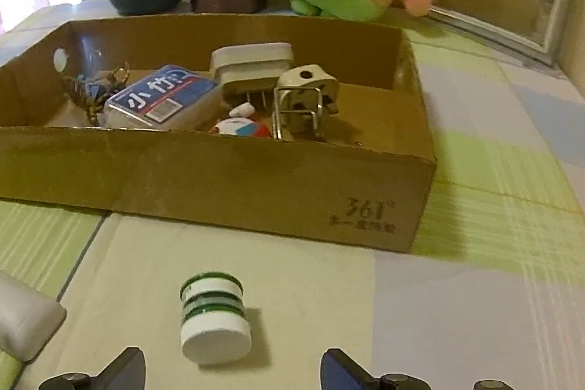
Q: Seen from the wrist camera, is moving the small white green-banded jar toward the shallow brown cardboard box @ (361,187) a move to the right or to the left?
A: right
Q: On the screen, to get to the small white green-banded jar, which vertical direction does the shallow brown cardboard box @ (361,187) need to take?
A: down
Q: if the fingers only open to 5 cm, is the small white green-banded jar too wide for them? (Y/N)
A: N
